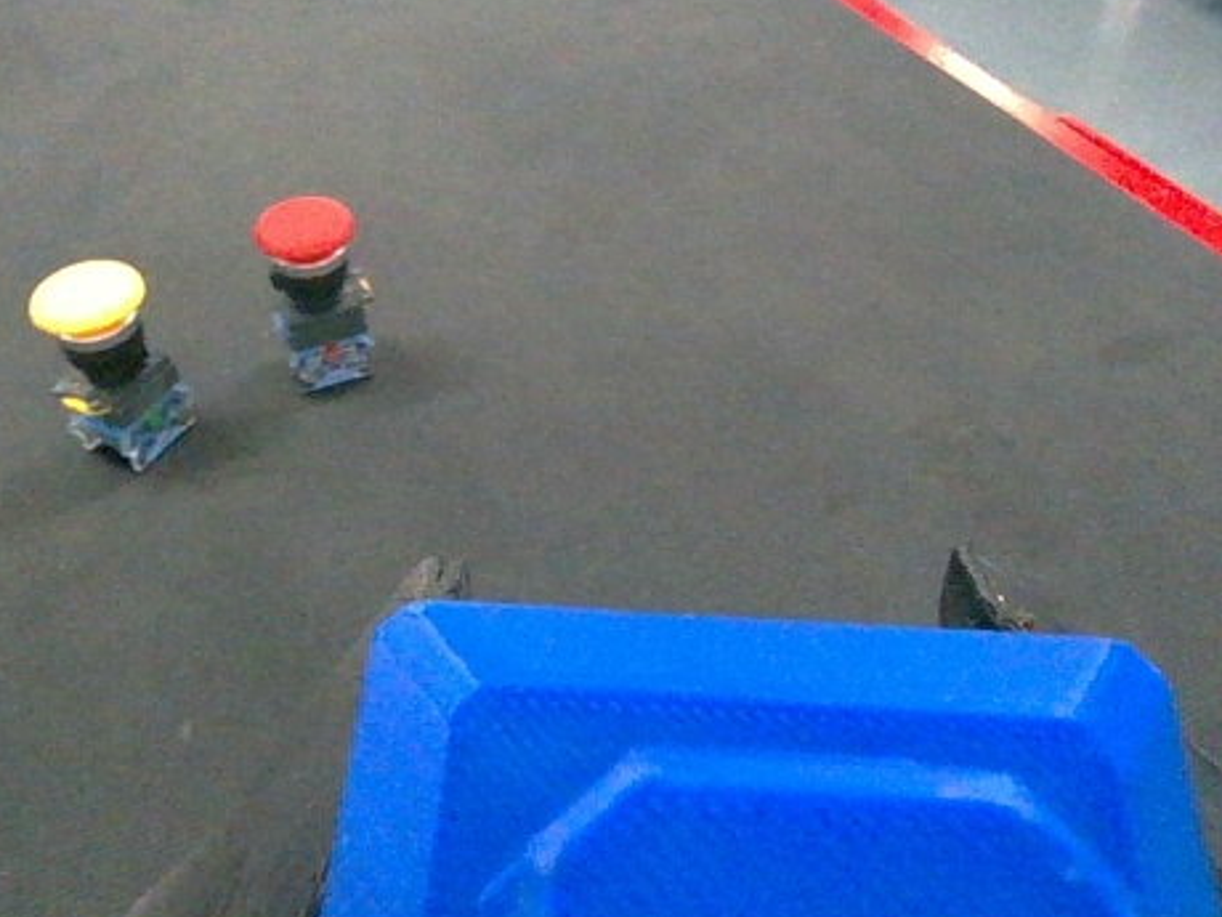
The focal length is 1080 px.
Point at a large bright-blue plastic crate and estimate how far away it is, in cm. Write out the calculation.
Position in the image: (591, 793)
Endpoints: (346, 790), (1188, 790)
Size in the image = 1188 - 346 = 842 px
Physical size ≈ 4.9 cm
Distance = focal length · physical size / size in the image = 1080 · 4.9 / 842 = 6.3 cm
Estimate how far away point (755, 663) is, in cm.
6.4
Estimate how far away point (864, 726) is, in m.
0.061
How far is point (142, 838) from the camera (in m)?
0.316
